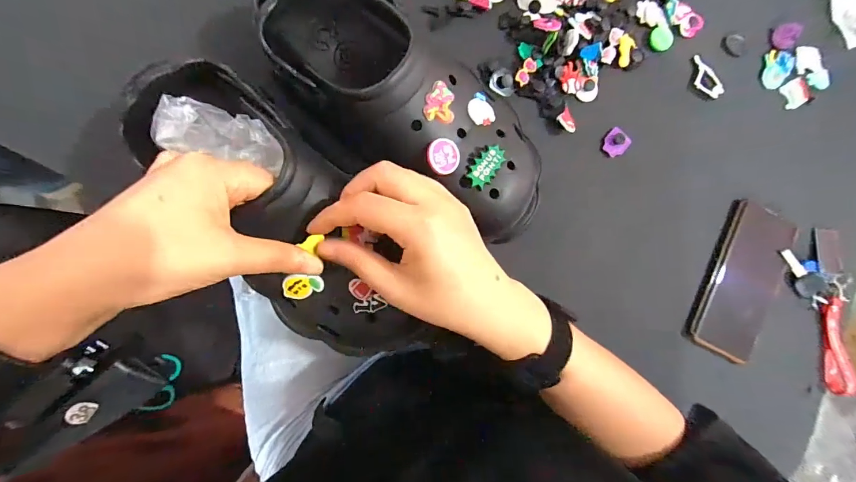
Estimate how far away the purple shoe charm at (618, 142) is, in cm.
37.9
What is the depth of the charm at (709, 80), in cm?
39.4
